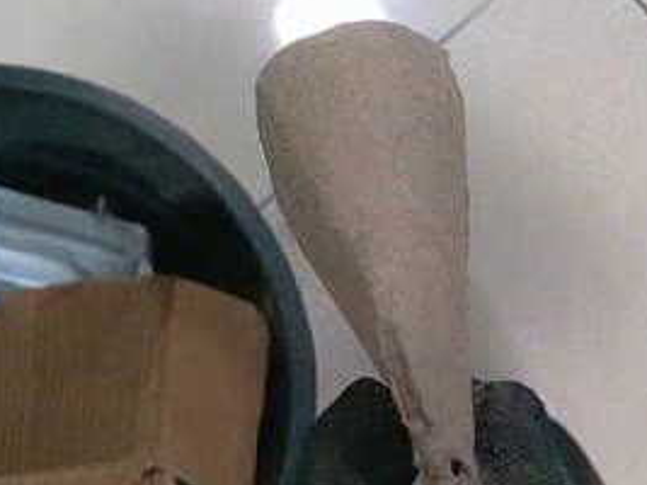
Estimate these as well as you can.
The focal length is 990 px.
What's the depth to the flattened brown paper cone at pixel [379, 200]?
8.5 cm

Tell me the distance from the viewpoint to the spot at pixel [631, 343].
61.3 cm

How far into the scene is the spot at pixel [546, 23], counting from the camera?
67.0 cm

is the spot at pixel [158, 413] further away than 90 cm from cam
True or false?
False

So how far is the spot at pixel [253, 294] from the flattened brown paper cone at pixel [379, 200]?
32.9 cm

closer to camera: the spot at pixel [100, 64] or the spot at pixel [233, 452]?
The spot at pixel [233, 452]

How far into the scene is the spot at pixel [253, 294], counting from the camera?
41.1 cm

